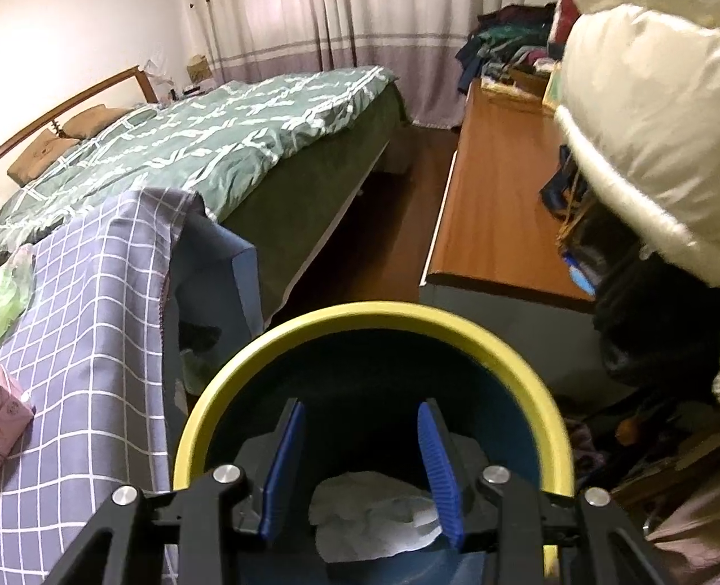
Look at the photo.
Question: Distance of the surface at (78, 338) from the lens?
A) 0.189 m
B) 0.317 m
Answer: A)

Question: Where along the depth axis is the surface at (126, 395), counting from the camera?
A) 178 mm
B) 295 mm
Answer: A)

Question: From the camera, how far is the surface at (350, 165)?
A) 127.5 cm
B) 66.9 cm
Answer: A)

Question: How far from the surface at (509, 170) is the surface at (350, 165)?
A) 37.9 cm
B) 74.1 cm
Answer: B)

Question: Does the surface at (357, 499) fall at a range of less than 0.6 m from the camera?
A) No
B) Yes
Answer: B)

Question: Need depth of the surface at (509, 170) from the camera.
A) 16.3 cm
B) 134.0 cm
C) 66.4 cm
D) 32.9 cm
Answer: C)

